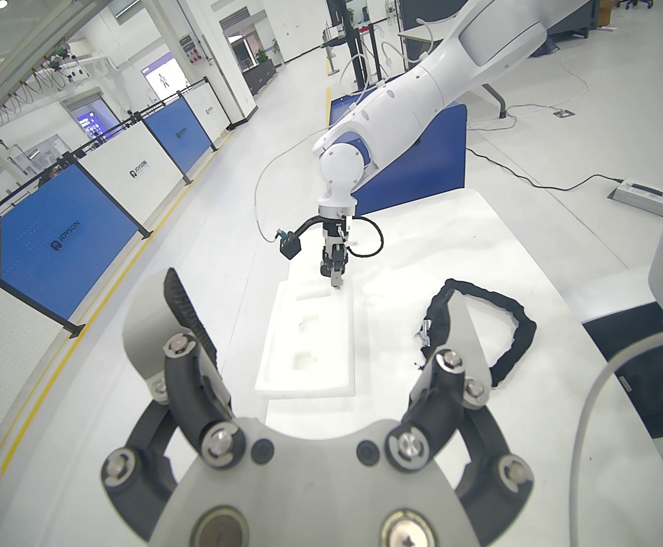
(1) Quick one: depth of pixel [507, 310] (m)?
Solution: roughly 0.457 m
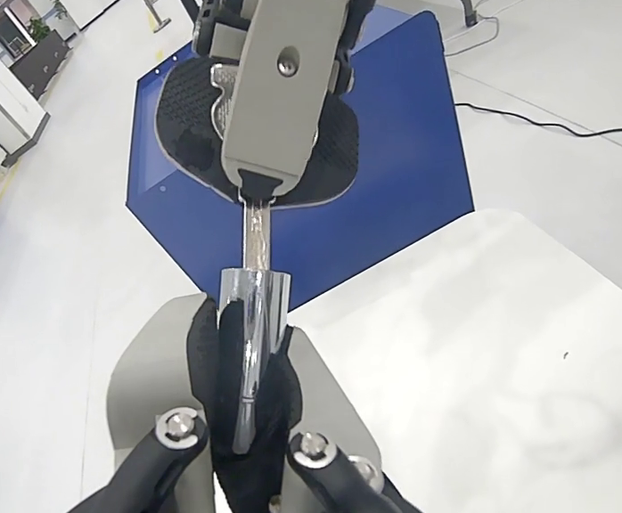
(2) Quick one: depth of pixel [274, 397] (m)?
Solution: roughly 0.109 m
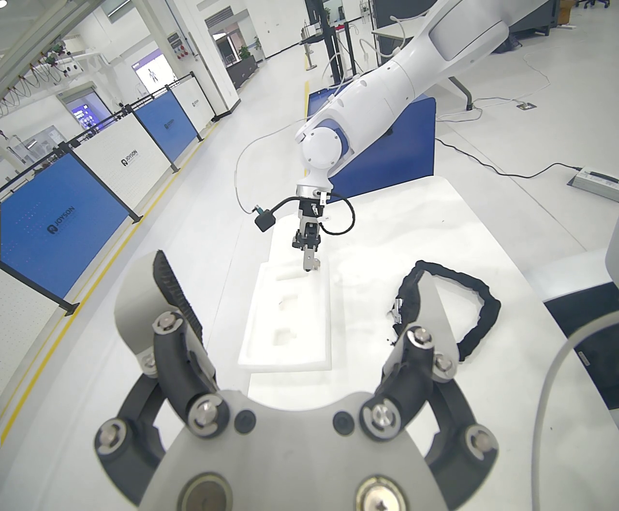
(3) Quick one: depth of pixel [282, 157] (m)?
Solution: roughly 2.842 m
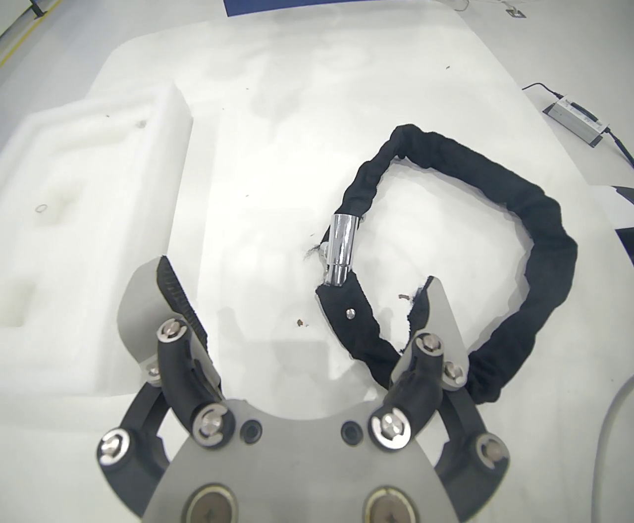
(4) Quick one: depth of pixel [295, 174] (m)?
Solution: roughly 0.234 m
